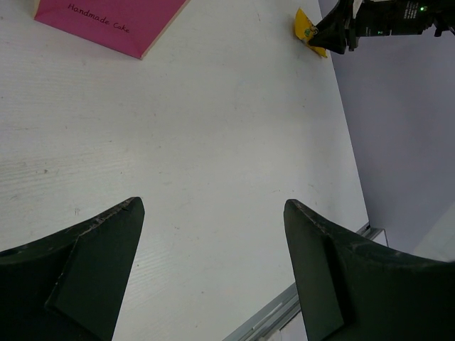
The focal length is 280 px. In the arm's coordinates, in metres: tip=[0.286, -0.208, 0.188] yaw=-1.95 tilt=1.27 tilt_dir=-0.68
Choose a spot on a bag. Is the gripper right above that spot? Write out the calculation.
Bag: pixel (126, 26)
Spot straight below the gripper: (97, 223)
Error right in the picture ≈ -0.012 m, ignoring height (the point only appears right of the landing spot because of the viewpoint)
Error up in the picture ≈ 0.190 m
Picture right, in the arm's axes = (cos(yaw), sin(yaw)) = (cos(-1.95), sin(-1.95)) = (-0.370, -0.929)
Picture up, in the arm's axes = (-sin(yaw), cos(yaw)) = (0.929, -0.370)
Move = error right · picture right + error up · picture up = -0.012 · (-0.370, -0.929) + 0.190 · (0.929, -0.370) = (0.181, -0.059) m
Target = tip + move = (0.286, -0.208) + (0.181, -0.059) = (0.467, -0.267) m
Length of the move = √(0.181² + (-0.059)²) = 0.190 m
Lined up (within 0.02 m)? 0.190 ≥ 0.02, so no
